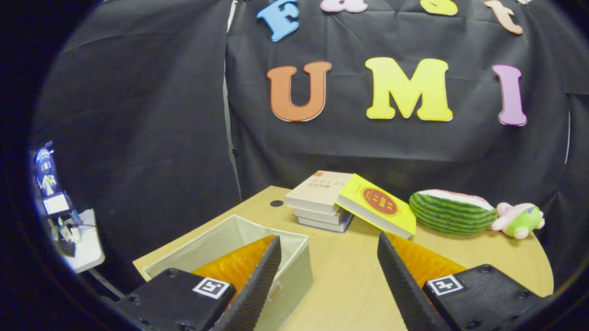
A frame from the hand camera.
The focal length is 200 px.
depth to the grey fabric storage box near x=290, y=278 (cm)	28.3
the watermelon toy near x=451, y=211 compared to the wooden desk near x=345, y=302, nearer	wooden desk
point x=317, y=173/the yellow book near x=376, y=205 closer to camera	yellow book near x=376, y=205
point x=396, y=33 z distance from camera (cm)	59.8
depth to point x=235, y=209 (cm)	82.7
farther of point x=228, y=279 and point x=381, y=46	point x=381, y=46
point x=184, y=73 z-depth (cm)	86.0
